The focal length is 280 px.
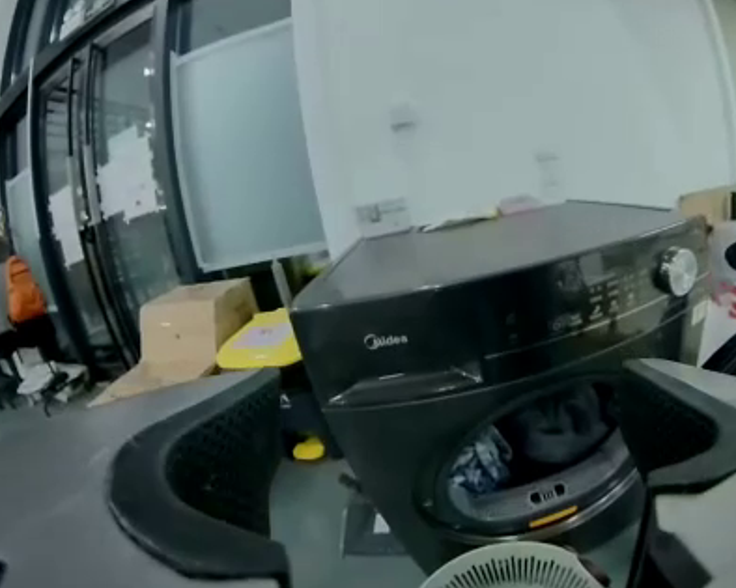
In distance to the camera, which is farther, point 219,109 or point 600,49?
point 219,109

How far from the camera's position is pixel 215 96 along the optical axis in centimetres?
124.4

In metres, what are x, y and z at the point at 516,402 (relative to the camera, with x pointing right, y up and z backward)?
(0.171, -0.140, -0.312)

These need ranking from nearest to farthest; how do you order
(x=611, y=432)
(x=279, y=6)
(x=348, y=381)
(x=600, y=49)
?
(x=348, y=381) < (x=611, y=432) < (x=600, y=49) < (x=279, y=6)

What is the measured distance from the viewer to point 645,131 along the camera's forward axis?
2.393 feet

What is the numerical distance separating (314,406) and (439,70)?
51.04 inches

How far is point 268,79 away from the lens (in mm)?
1171

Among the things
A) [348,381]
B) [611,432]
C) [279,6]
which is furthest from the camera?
[279,6]

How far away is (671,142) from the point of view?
71.6cm

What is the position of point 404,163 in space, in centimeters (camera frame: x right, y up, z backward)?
(11.8, 47.6, -95.8)

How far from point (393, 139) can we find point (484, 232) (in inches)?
26.31

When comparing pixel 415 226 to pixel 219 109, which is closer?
pixel 415 226

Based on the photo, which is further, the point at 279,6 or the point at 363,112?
the point at 279,6

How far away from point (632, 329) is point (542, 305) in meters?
0.146

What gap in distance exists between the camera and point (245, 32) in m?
1.106

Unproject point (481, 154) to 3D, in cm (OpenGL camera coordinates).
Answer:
(40.6, 51.9, -90.2)

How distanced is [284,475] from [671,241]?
1374 millimetres

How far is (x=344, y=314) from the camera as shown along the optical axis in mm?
310

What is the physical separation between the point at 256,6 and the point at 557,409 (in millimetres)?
2202

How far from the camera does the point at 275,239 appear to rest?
148.0cm

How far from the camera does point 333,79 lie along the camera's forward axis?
34.49 inches

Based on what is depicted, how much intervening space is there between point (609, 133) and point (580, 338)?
116.0 cm

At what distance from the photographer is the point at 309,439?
1155mm
